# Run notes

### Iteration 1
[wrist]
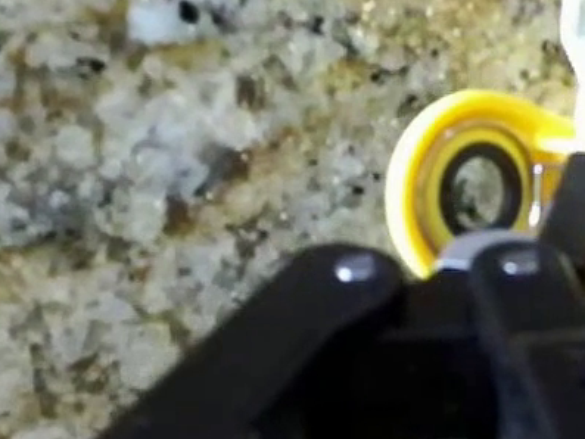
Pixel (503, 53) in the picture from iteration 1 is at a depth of 18.8 centimeters.

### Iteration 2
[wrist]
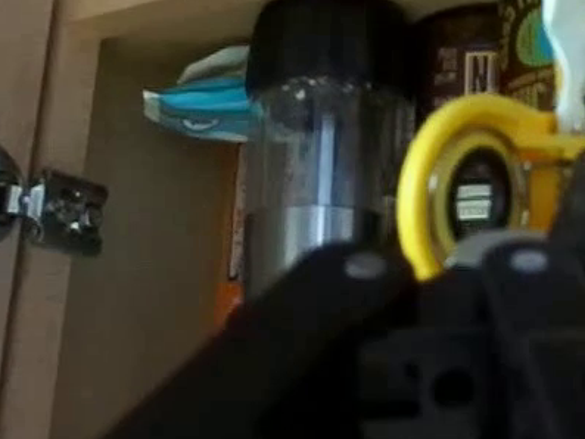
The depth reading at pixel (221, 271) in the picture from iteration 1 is 19.7 centimeters.
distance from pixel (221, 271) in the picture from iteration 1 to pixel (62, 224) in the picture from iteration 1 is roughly 2.8 centimeters
